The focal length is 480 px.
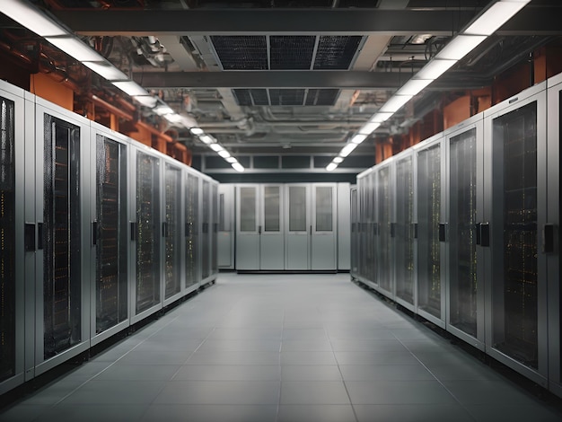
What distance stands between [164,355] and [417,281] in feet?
9.66

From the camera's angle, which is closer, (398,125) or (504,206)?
(504,206)

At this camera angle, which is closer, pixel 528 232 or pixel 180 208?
pixel 528 232

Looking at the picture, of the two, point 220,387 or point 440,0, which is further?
point 440,0

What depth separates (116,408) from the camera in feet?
9.44

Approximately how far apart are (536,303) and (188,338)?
3.13 metres

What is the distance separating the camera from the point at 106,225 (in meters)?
4.50

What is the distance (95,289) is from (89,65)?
72.7 inches

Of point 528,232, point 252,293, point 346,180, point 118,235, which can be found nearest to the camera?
point 528,232

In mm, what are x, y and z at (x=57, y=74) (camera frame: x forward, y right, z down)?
(5121, -2364, -1441)

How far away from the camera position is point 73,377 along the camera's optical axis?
352cm

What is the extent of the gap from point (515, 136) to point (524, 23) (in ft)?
3.79

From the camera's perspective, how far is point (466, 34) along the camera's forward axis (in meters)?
3.18

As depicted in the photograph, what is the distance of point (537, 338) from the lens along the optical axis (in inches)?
124

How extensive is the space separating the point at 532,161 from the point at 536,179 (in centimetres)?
14

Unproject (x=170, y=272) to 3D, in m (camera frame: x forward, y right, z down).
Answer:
(6.70, -1.54, 0.85)

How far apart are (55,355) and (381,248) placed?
5.25 m

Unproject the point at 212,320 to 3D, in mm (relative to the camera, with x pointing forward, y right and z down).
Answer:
(5859, -833, 1323)

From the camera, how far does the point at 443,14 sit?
4059mm

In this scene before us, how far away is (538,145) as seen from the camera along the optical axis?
297cm

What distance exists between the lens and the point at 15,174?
2936 millimetres

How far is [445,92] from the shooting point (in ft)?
22.6

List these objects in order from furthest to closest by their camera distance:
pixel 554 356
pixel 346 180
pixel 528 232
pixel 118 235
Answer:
pixel 346 180, pixel 118 235, pixel 528 232, pixel 554 356
